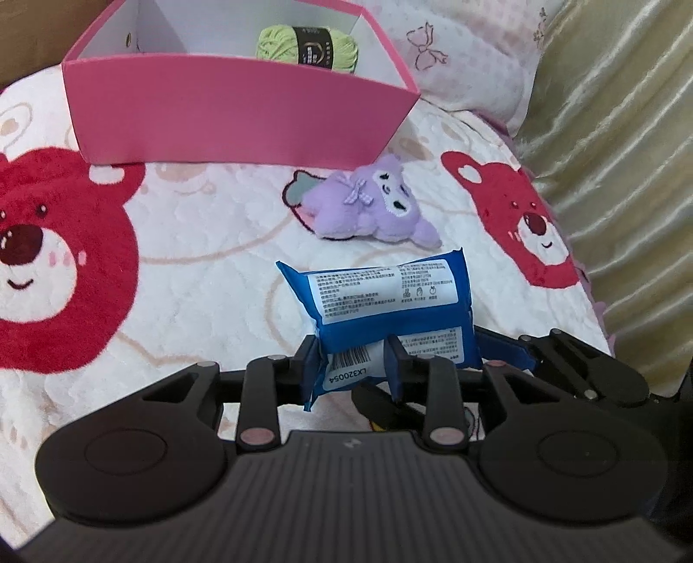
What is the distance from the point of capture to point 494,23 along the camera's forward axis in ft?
1.159

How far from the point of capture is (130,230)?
7.95 inches

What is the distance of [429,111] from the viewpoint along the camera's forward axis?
422mm

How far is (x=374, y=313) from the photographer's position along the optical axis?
16.1 cm

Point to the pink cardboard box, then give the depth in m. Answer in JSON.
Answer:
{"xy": [234, 113], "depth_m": 0.213}

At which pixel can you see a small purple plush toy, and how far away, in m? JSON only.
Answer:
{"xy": [373, 204], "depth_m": 0.256}

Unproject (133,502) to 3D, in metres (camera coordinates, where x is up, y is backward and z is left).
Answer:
(-0.042, -0.035, 0.038)

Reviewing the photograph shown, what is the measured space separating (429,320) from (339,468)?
127 millimetres

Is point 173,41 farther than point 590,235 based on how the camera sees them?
No

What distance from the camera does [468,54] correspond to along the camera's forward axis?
0.382 metres

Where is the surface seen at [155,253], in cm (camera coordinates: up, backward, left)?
(0.9, -20.3, 13.9)

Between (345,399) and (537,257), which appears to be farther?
(537,257)

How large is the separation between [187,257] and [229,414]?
0.371 ft

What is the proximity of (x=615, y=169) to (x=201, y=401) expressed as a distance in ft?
2.579

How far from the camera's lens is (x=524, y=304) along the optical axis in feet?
1.019

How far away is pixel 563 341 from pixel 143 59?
31.9 cm

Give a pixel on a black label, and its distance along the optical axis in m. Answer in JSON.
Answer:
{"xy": [308, 48], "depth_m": 0.291}

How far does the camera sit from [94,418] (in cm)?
5.3

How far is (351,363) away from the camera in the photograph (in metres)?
0.153

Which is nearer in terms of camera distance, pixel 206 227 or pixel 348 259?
pixel 206 227
